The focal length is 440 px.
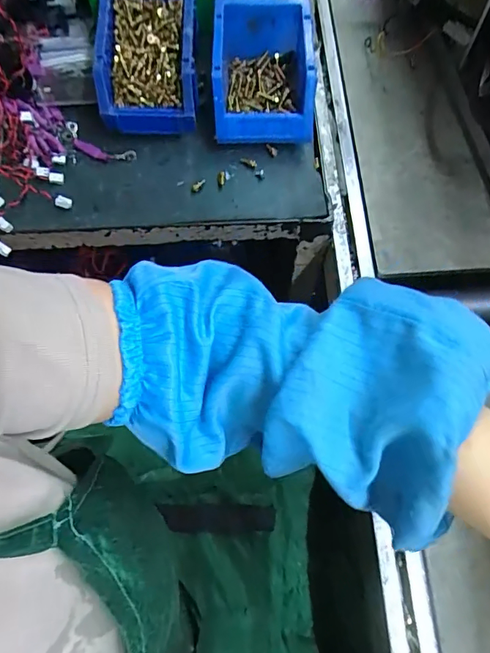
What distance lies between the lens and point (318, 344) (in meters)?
0.216

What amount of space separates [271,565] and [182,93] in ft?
1.778

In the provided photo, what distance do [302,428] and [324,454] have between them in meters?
0.016

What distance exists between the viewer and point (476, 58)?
0.491 m

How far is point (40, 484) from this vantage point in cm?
20.9

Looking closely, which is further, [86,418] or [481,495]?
[86,418]

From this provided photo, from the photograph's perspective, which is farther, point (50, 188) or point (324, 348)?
point (50, 188)

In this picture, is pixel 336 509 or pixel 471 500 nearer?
pixel 471 500

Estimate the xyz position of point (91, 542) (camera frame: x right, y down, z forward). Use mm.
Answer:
(-73, 103, 215)

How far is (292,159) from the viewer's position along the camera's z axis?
0.509m

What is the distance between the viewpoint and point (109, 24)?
490 millimetres

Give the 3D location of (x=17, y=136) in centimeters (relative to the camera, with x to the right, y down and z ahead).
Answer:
(-24.8, -20.8, 49.4)

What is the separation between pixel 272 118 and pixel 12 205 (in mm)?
293

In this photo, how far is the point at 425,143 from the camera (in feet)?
1.761

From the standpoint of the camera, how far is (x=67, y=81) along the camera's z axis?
0.532m

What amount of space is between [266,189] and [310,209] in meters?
0.057

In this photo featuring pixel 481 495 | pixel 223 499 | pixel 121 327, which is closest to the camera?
pixel 481 495

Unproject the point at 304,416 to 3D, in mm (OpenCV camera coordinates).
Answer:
(29, 43, 207)

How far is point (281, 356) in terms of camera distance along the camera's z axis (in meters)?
0.224

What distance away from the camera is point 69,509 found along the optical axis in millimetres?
213

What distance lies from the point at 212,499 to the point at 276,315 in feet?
0.983

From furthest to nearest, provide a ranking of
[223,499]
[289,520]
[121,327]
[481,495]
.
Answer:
[289,520], [223,499], [121,327], [481,495]

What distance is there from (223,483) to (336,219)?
32.0 centimetres
